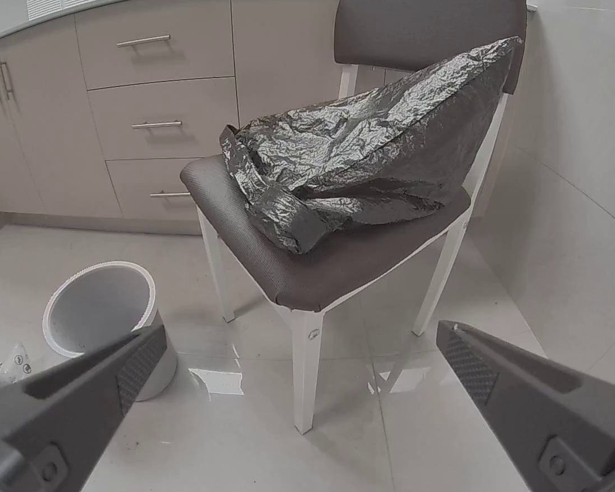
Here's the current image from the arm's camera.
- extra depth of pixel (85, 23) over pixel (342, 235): 6 inches
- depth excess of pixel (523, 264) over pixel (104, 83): 6 inches
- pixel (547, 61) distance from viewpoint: 20 inches
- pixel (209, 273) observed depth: 35 inches
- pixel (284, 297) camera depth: 11 inches
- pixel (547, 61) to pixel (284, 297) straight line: 33 inches
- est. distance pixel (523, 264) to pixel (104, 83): 51 inches
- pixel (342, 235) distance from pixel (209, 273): 26 inches
